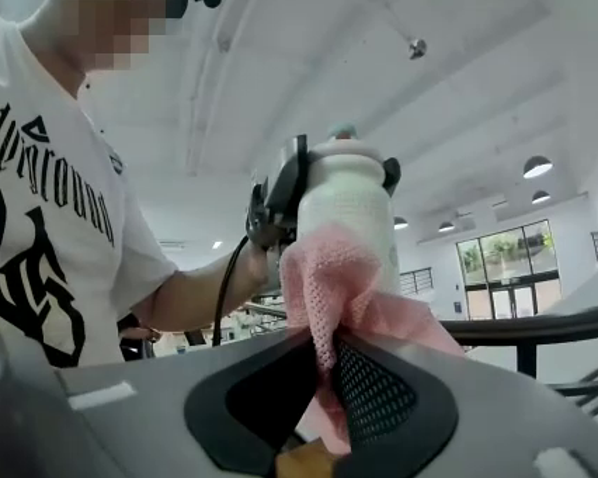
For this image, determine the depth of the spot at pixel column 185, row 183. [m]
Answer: Depth: 4.17 m.
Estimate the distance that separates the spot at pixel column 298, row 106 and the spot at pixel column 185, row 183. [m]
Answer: Estimated: 2.81 m.
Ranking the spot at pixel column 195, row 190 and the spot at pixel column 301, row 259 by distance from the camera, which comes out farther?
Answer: It would be the spot at pixel column 195, row 190.
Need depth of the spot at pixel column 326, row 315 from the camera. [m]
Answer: It's roughly 0.10 m from the lens.
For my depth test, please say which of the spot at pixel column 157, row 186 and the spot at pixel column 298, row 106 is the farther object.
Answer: It's the spot at pixel column 157, row 186.
